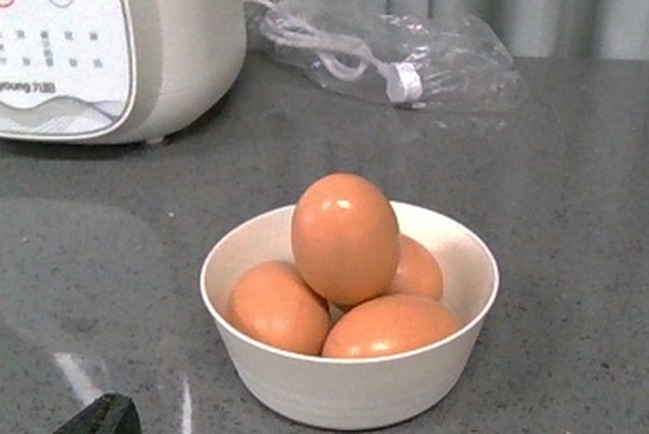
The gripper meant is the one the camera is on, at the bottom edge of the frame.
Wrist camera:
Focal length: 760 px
Query: In this wrist-cam shot, is the white bowl near (350, 368) on the left or the right side of the fingers?
Result: left
Query: Does the end effector need a leftward or rightward shift to align with the top egg near (347, 237)?
Result: left
Query: What is the projected distance from the fingertips to the top egg near (347, 237) along the approach direction? I need it in meters. A rough figure will do.
Result: 0.17
Query: how far ahead of the gripper tips is the white bowl near (350, 368) along its axis
I need it in meters. A rough figure will do.
Result: 0.13
